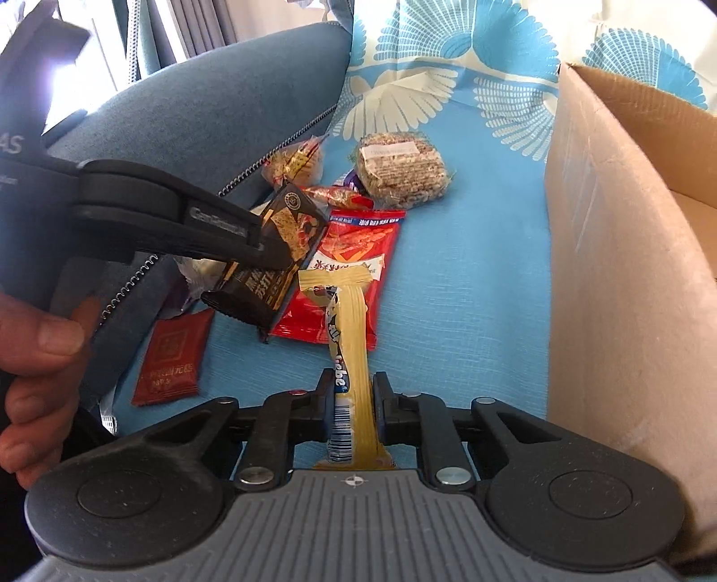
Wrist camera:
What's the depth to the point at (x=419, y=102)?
14.8 inches

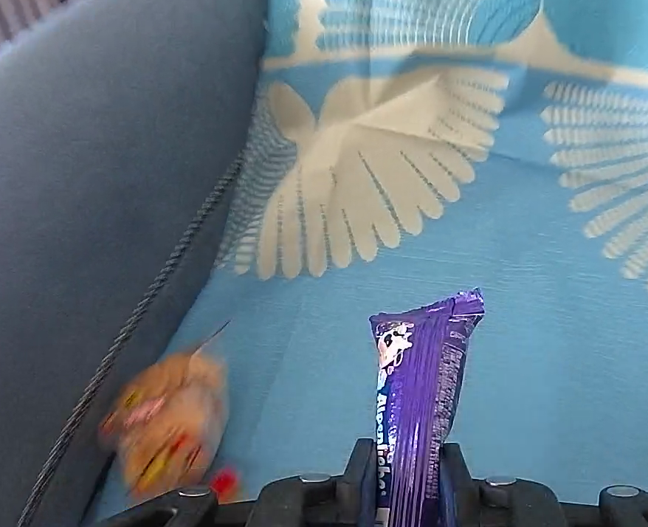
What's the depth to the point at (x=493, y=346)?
10.2 inches

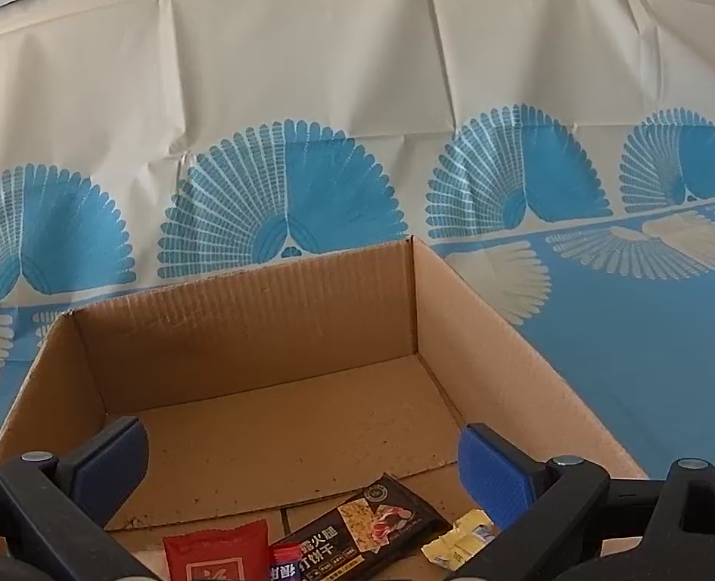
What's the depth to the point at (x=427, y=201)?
25.9 inches

